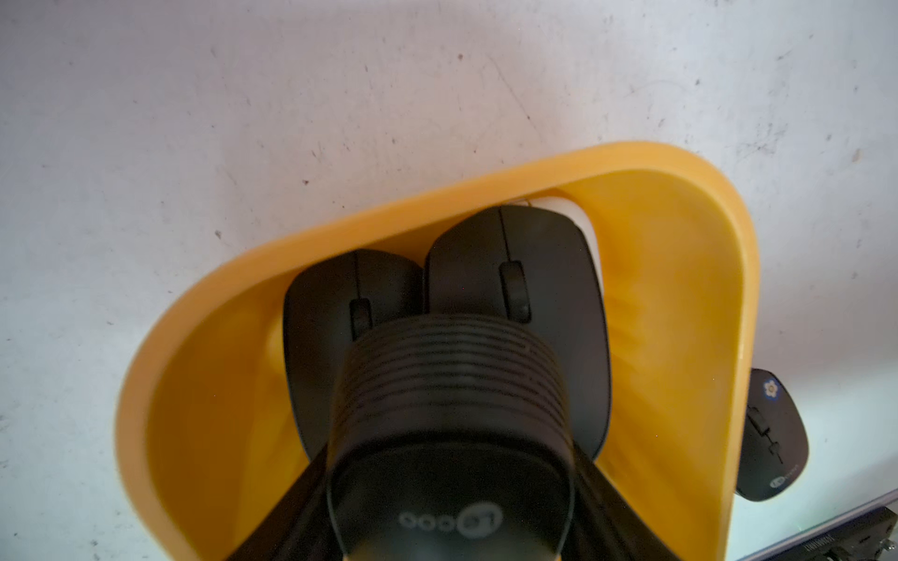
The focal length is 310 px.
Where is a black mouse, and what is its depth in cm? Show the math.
Position in the image: (774, 437)
Endpoints: (768, 498), (783, 386)
Apparent span = sqrt((783 - 768)^2 + (498 - 386)^2) = 113 px
Physical span: about 7.0 cm
Depth = focal length * physical span / apparent span = 310 * 7.0 / 113 = 19.2 cm
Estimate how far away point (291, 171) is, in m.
0.112
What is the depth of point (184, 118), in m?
0.101
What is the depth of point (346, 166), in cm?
11.5
